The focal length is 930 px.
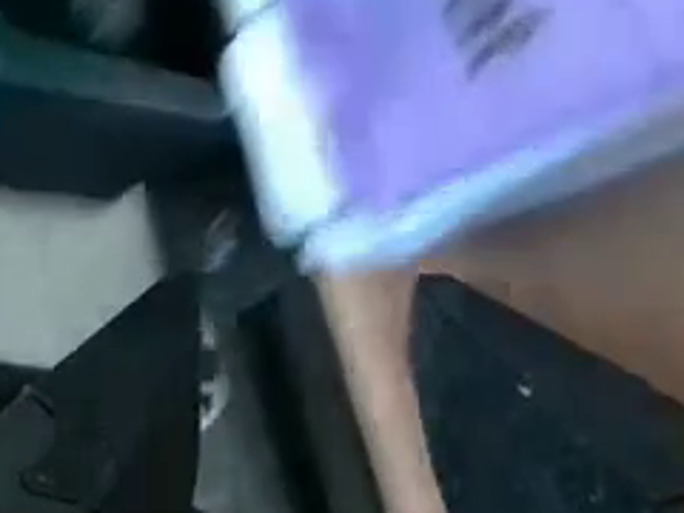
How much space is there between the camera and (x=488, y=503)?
8.8 centimetres

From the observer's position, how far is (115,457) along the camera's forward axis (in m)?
0.063

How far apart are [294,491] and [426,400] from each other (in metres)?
0.030

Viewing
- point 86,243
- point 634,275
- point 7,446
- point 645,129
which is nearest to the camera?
point 7,446

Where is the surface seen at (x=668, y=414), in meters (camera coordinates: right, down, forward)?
(0.025, 0.012, 0.075)

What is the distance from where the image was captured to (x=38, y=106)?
92mm

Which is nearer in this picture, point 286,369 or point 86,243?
point 286,369

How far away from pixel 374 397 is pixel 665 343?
1.42 inches

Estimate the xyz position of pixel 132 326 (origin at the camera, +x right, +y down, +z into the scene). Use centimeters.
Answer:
(-2.0, 0.7, 8.8)

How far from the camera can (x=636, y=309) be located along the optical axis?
108 millimetres

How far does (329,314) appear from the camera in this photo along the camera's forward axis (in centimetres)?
12.6

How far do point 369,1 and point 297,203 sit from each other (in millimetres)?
23

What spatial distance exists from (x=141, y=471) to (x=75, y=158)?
0.158ft

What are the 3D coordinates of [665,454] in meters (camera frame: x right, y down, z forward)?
(0.022, 0.013, 0.069)

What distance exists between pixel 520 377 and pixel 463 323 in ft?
0.042

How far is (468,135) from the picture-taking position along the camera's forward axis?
0.285 ft

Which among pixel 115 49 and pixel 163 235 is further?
pixel 163 235

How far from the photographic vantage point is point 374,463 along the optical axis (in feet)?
0.403

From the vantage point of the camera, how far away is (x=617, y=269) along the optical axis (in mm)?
109

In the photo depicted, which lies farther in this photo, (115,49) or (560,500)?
(115,49)

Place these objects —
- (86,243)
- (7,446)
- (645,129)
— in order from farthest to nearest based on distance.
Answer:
(86,243), (645,129), (7,446)

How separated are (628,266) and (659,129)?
24 millimetres

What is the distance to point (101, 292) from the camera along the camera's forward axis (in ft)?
3.937
